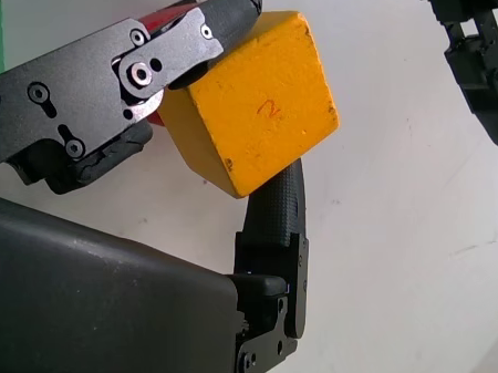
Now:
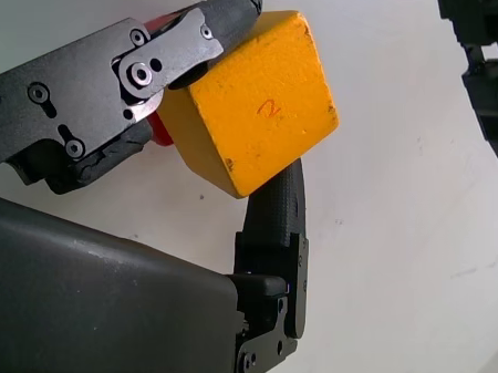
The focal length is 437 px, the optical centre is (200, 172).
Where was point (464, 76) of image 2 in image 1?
[446, 53]
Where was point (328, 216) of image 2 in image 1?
[326, 198]
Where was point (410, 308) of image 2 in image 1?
[413, 287]
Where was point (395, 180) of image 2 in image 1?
[389, 161]
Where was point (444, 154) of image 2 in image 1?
[434, 134]
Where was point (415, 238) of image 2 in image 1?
[413, 217]
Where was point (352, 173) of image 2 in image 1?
[346, 155]
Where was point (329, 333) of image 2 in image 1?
[335, 314]
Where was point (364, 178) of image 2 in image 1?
[358, 160]
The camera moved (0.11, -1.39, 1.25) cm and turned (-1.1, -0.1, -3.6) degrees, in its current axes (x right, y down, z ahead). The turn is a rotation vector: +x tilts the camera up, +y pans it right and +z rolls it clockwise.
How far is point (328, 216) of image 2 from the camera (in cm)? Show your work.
In image 1: (326, 198)
Lens distortion: small
Corrected for the turn = (326, 198) rotated by (1.1, 0.1, 3.6) degrees = (325, 197)
Disparity in y = 197 - 216 = -19 px
Pixels from centre = 197 - 172 = 25 px
Depth = (focal length * move down - pixels from centre * move ahead) / disparity = (437 * (-1.39) - 25 * 1.25) / (-19) = (-607.43 - 31.25) / (-19) = -638.68 / (-19) = 33.6 cm
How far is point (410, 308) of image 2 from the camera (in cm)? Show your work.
In image 1: (413, 287)
Lens distortion: small
Corrected for the turn = (413, 287) rotated by (1.1, 0.1, 3.6) degrees = (405, 291)
Disparity in y = 291 - 308 = -17 px
Pixels from centre = 291 - 172 = 119 px
Depth = (focal length * move down - pixels from centre * move ahead) / disparity = (437 * (-1.39) - 119 * 1.25) / (-17) = (-607.43 - 148.75) / (-17) = -756.18 / (-17) = 44.5 cm
